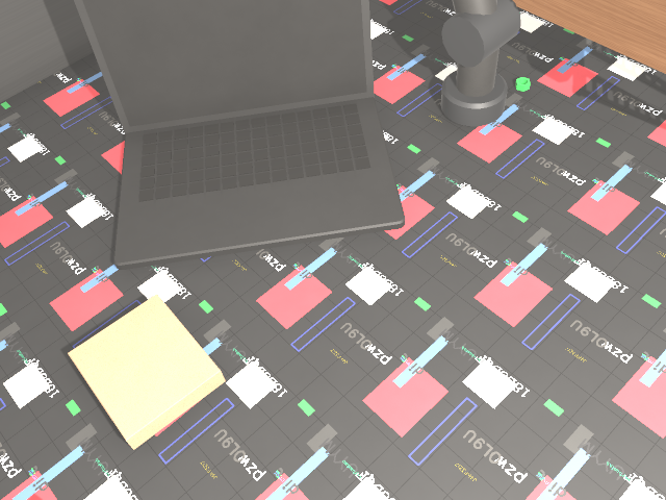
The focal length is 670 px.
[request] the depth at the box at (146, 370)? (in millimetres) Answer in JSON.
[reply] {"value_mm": 604}
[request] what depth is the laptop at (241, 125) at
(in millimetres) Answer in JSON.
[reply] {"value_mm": 811}
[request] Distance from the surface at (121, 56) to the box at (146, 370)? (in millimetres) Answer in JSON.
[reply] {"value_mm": 363}
